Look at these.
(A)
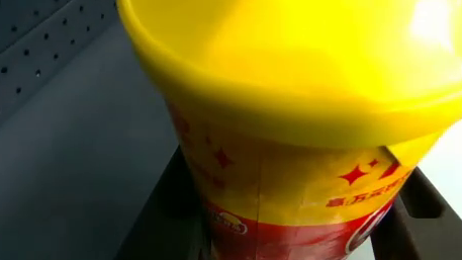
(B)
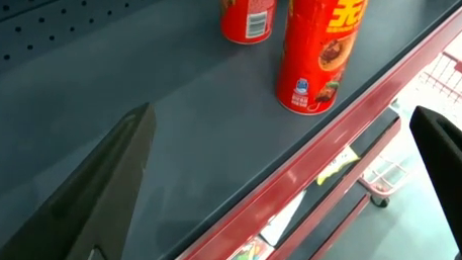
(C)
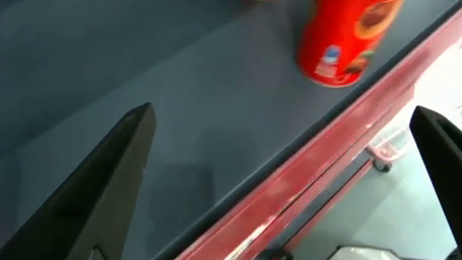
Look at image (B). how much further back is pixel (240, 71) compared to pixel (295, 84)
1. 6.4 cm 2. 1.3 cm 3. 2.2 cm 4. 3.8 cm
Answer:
1. 6.4 cm
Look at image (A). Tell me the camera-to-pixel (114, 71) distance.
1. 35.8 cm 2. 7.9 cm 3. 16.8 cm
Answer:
1. 35.8 cm
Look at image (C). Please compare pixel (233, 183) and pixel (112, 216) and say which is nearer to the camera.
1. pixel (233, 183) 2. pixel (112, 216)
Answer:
2. pixel (112, 216)
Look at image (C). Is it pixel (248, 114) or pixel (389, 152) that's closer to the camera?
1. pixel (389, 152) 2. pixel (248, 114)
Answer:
2. pixel (248, 114)
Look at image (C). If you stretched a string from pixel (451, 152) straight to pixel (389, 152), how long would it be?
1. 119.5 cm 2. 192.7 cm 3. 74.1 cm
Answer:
1. 119.5 cm
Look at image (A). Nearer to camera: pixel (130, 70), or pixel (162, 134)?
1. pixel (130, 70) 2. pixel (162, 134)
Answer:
2. pixel (162, 134)
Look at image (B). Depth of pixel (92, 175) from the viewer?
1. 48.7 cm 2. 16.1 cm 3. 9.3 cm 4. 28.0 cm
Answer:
3. 9.3 cm
